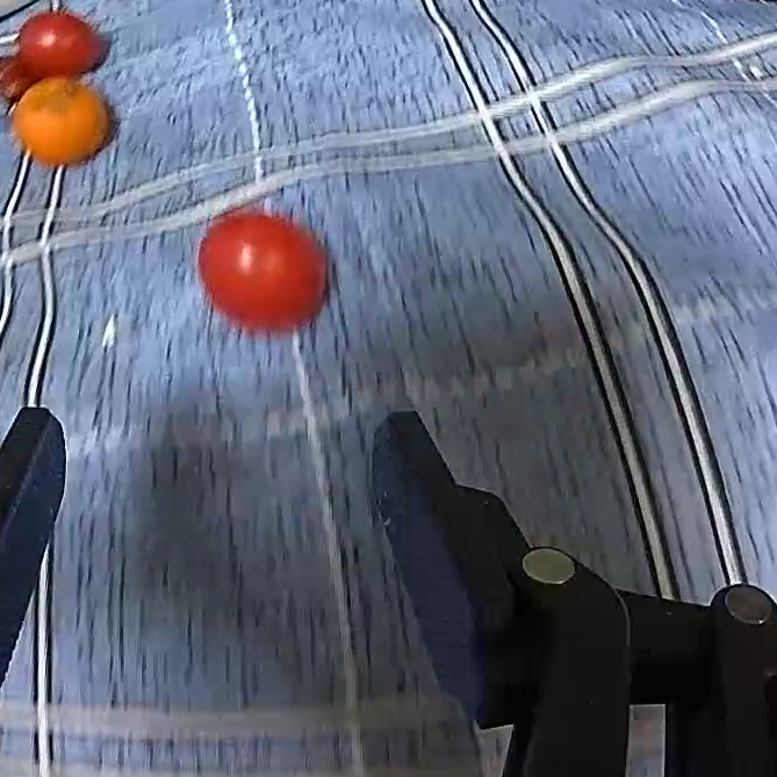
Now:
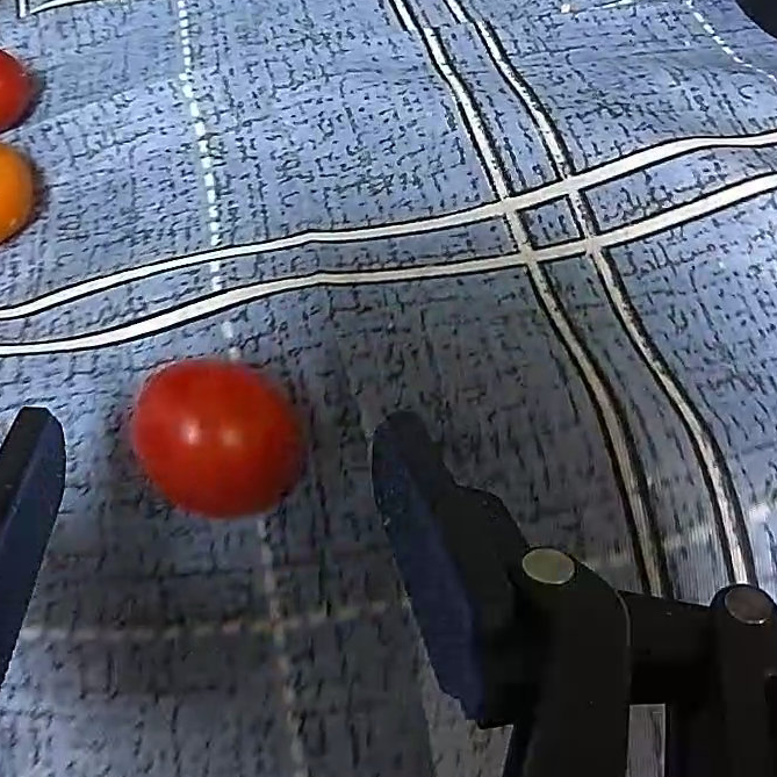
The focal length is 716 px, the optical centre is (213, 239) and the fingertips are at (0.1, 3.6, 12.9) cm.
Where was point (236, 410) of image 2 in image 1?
[279, 241]
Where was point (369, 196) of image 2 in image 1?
[376, 110]
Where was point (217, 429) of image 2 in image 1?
[265, 254]
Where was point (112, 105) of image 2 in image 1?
[170, 53]
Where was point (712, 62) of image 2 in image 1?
[655, 4]
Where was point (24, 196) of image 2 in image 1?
[101, 124]
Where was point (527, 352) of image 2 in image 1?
[498, 213]
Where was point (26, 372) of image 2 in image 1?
[106, 252]
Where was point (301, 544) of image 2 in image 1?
[328, 357]
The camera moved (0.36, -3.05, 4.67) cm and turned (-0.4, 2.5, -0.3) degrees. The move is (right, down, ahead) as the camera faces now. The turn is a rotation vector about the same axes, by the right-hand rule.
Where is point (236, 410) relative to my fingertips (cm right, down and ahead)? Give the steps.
Same point in image 1: (279, 241)
Lens distortion: small
Corrected for the turn = (279, 241) rotated by (0.4, -2.5, 0.3) degrees = (248, 236)
Parallax in y = 236 − 410 = -174 px
Pixels from centre = 236 − 239 = -3 px
Depth = (focal length × move down − pixels from centre × move ahead) ÷ parallax = (716 × (-3.05) − (-3) × 4.67) ÷ (-174) = (-2183.8 − (-14.01)) ÷ (-174) = -2169.79 ÷ (-174) = 12.5 cm
Right of the camera = (x − centre x) × depth ÷ focal length = (236 − 213) × 12.5 ÷ 716 = 0.4 cm
Down from the camera = (y − centre y) × depth ÷ focal length = (410 − 239) × 12.5 ÷ 716 = 3.0 cm
From the fingertips = (right, down, depth) − fingertips = (0.4, 3.0, 12.5) − (0.1, 3.6, 12.9) = (0.3, -0.6, -0.4) cm
Between the fingers? yes
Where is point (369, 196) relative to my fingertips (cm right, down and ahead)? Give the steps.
Same point in image 1: (376, 110)
Lens distortion: small
Corrected for the turn = (376, 110) rotated by (0.4, -2.5, 0.3) degrees = (344, 107)
Parallax in y = 107 − 196 = -89 px
Pixels from centre = 107 − 239 = -132 px
Depth = (focal length × move down − pixels from centre × move ahead) ÷ parallax = (716 × (-3.05) − (-132) × 4.67) ÷ (-89) = (-2183.8 − (-616.44)) ÷ (-89) = -1567.36 ÷ (-89) = 17.6 cm
Right of the camera = (x − centre x) × depth ÷ focal length = (369 − 213) × 17.6 ÷ 716 = 3.8 cm
Down from the camera = (y − centre y) × depth ÷ focal length = (196 − 239) × 17.6 ÷ 716 = -1.1 cm
From the fingertips = (right, down, depth) − fingertips = (3.8, -1.1, 17.6) − (0.1, 3.6, 12.9) = (3.7, -4.7, 4.7) cm
Between the fingers? no
